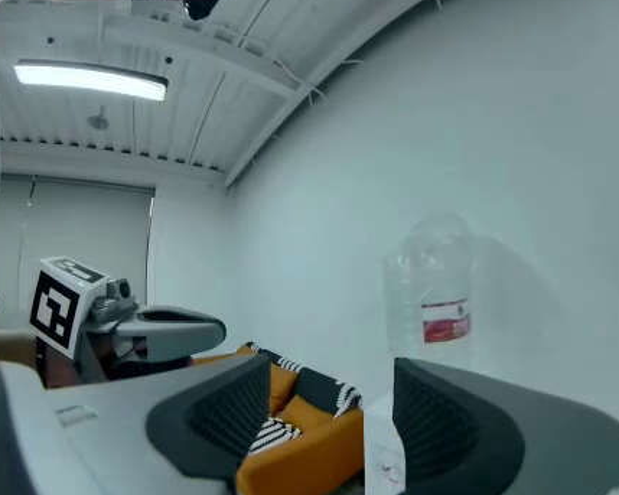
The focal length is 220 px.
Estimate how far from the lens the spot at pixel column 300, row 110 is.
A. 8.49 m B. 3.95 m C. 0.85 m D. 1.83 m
D

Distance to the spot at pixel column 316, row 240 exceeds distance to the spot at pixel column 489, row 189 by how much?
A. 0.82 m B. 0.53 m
A

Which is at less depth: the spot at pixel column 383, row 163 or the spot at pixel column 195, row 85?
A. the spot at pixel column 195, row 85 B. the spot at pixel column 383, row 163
B

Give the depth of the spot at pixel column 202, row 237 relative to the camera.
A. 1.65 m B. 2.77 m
B

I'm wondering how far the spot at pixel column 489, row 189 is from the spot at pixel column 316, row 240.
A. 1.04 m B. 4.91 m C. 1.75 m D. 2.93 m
A

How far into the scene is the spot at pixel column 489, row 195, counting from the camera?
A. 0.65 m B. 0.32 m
A

